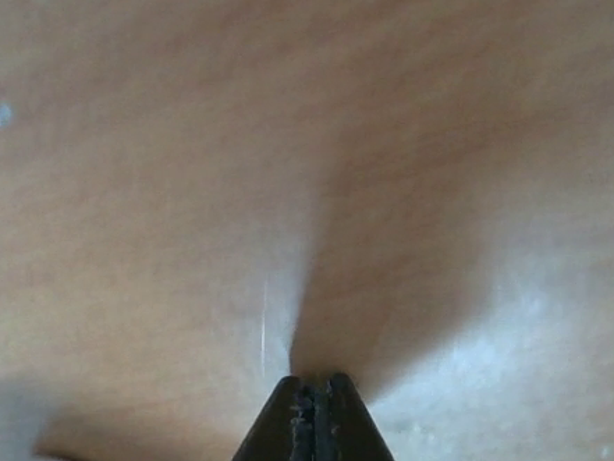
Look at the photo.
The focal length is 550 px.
[INFO] depth of pixel (478, 318): 8.0 centimeters
[INFO] pixel (100, 204) z-depth: 8.5 centimeters
[INFO] pixel (607, 137) distance from lens: 6.2 centimeters
[INFO] spatial distance pixel (180, 187) to pixel (151, 201): 0.6 centimeters
